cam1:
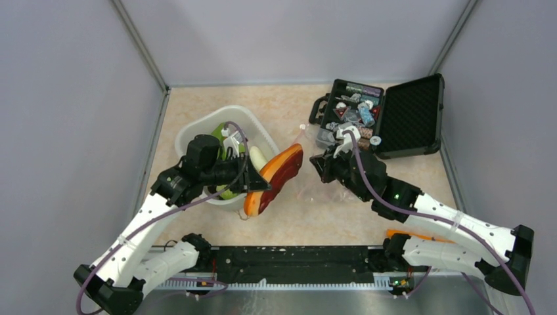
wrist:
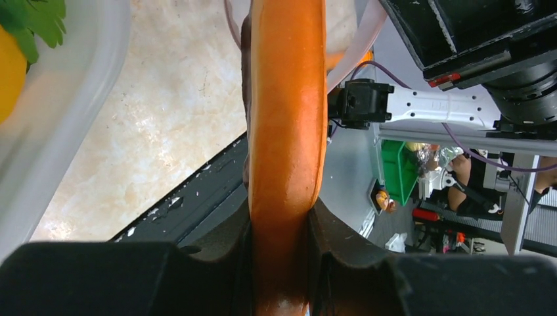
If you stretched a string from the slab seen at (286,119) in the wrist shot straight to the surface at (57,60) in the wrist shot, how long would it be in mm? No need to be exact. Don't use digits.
One hundred ninety millimetres

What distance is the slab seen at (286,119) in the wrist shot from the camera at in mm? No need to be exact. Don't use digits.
One hundred millimetres

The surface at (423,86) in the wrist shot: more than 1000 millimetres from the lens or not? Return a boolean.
False

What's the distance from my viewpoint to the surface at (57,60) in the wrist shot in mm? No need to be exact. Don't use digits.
One hundred ninety-three millimetres

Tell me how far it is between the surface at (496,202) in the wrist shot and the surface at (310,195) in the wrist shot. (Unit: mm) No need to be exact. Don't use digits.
One thousand four hundred eighty-nine millimetres

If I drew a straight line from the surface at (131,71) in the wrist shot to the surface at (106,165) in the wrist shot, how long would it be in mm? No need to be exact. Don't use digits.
One hundred six millimetres

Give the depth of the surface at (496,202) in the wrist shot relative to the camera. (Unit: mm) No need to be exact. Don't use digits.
One thousand two hundred forty-nine millimetres

